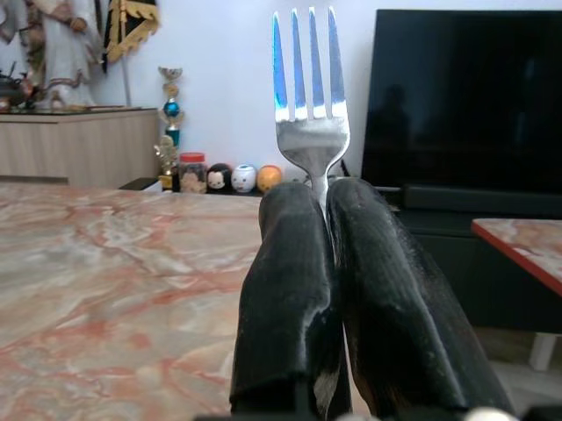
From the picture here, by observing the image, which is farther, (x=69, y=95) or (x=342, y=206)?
(x=69, y=95)

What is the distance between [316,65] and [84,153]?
3.485ft

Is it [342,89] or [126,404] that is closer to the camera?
[342,89]

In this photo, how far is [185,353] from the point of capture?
31.5 cm

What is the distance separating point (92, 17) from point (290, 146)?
4.823 ft

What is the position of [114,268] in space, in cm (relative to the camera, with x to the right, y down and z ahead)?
(-22.4, 8.4, 46.7)

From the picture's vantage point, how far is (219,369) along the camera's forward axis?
0.297m

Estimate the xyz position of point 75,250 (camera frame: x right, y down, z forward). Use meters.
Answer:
(-0.310, 0.066, 0.520)

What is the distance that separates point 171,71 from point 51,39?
1.335 feet

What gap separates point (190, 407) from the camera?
260 millimetres

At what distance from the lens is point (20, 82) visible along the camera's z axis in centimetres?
116.2

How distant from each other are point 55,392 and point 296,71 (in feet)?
0.988

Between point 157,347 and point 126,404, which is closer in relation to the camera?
point 126,404

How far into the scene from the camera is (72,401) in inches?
10.31

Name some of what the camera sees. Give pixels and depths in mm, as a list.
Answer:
- fork [313, 137]: 114 mm

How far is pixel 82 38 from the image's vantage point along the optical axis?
1244 mm

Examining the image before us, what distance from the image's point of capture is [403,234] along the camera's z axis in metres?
0.069

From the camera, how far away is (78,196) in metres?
0.801
